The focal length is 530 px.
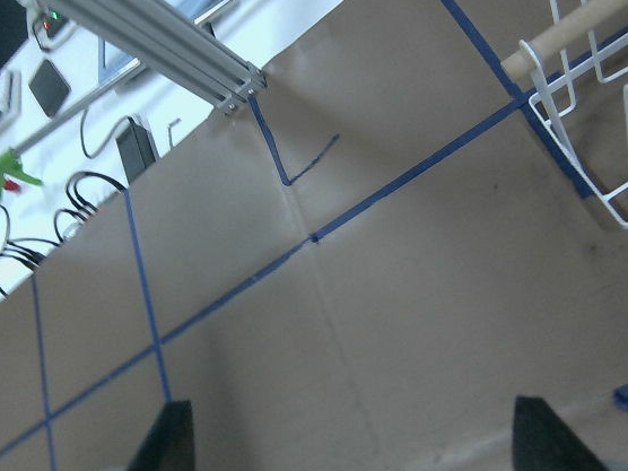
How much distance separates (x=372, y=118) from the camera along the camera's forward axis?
54.0 centimetres

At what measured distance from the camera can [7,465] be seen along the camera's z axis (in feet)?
2.538

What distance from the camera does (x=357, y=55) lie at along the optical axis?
569 millimetres

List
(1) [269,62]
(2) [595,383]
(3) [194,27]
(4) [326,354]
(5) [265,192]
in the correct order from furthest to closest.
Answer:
1. (1) [269,62]
2. (5) [265,192]
3. (3) [194,27]
4. (4) [326,354]
5. (2) [595,383]

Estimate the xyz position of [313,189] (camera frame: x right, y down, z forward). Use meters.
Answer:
(-0.001, -0.050, 0.563)

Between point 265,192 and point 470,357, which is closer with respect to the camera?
point 470,357

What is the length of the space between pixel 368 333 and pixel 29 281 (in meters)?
0.621

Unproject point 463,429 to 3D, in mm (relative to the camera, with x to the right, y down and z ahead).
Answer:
(120, 155, 425)

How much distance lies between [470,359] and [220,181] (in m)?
0.363

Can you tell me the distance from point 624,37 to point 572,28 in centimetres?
19.7

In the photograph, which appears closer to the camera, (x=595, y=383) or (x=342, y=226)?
(x=595, y=383)

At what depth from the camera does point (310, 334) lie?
1.723ft

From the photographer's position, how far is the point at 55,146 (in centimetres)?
103.9

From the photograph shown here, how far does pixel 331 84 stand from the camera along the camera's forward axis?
58.1 cm

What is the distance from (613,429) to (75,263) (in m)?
0.708

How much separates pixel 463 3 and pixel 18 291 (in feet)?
2.589

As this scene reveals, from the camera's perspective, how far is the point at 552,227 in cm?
42.0

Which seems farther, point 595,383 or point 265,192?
point 265,192

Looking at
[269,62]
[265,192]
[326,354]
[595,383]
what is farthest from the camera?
[269,62]

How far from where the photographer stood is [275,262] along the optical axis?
57.1 cm

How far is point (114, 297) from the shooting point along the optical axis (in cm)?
71.4

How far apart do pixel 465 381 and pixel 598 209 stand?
17.0cm

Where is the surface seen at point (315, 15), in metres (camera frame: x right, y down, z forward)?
(0.002, -0.307, 0.723)
